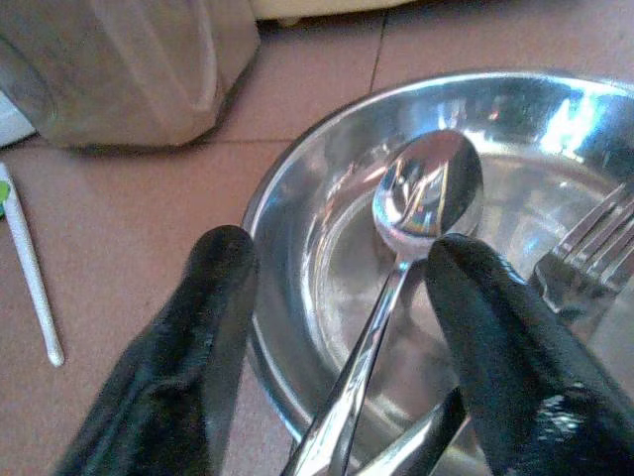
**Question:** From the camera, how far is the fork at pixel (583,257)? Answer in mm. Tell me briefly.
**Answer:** Looks like 125 mm.

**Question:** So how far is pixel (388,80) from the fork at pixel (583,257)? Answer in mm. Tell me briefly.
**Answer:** Roughly 147 mm in a straight line.

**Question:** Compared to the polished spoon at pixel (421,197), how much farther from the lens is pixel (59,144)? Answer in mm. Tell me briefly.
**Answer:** 78 mm farther.

